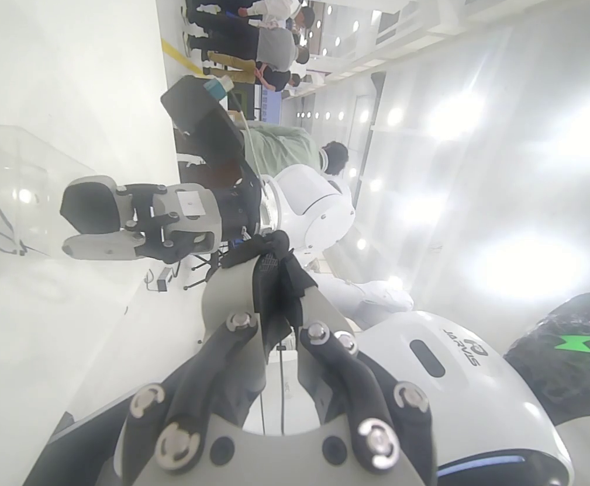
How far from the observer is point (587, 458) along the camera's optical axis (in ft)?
6.977

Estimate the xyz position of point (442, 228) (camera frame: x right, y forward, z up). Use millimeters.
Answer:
(2442, 4471, 216)

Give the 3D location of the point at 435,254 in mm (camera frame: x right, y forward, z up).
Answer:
(2387, 4542, -225)

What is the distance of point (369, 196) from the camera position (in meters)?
5.844

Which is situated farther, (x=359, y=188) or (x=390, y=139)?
(x=359, y=188)

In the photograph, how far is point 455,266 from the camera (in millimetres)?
4261

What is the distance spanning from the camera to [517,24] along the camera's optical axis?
153.11 inches

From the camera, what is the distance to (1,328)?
19.9 centimetres

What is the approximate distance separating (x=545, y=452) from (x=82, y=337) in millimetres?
588

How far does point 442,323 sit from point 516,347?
19.7 centimetres

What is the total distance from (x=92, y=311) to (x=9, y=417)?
13.4 centimetres

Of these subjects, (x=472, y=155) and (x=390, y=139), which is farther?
(x=390, y=139)

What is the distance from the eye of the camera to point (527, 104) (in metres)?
3.695

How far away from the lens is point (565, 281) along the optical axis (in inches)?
126.25

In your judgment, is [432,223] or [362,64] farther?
[362,64]

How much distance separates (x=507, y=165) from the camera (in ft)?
12.488

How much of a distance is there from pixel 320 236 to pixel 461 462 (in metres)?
0.335
